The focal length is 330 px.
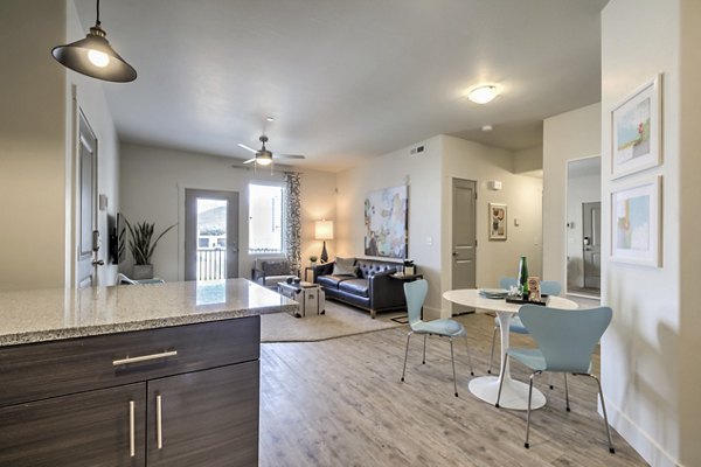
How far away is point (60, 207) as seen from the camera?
2084 mm

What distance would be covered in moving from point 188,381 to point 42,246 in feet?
5.32

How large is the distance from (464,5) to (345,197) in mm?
5443

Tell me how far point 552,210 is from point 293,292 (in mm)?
3721

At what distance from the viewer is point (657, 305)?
1826 mm

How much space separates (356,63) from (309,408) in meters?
2.85

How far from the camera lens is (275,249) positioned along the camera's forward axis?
7.14 metres

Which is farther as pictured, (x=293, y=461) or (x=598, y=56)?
(x=598, y=56)

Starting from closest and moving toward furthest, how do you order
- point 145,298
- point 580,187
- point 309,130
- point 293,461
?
point 145,298
point 293,461
point 580,187
point 309,130

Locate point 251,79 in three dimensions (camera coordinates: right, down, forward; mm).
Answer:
(-964, -1500, 3238)

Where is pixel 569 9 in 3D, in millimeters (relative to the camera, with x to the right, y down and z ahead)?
(1498, -1530, 2268)

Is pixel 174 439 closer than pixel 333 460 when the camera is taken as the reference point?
Yes

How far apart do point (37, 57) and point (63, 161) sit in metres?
0.63

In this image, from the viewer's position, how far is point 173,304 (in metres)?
1.37

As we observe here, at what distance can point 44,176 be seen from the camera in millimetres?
2057

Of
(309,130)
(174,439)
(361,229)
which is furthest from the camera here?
(361,229)

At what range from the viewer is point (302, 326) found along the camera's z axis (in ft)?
14.7

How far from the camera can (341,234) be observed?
766 centimetres

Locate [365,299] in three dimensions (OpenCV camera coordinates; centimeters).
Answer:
(23, 104, 521)

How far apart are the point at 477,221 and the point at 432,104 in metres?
2.32

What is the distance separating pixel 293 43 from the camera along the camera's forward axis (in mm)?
2641

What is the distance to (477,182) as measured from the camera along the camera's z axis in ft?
17.7
